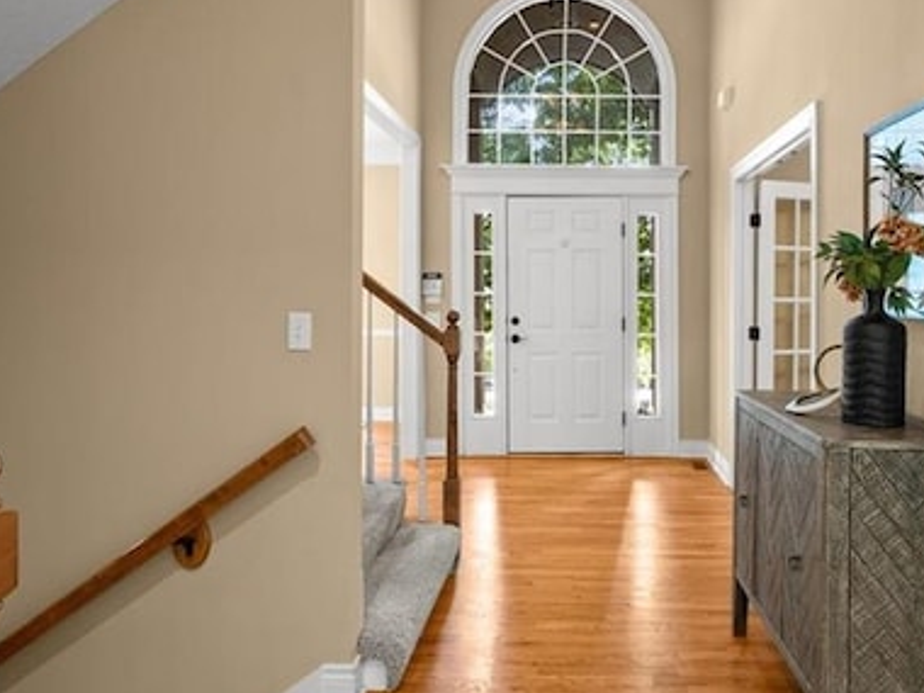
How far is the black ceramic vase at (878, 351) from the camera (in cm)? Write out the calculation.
Edges: (875, 289), (873, 429)
Real size: about 36.7 cm
Size in pixels = sqrt((875 - 873)^2 + (429 - 289)^2) = 140 px
Focal length: about 860 px
Distance = focal length * real size / size in pixels = 860 * 36.7 / 140 = 225.4 cm
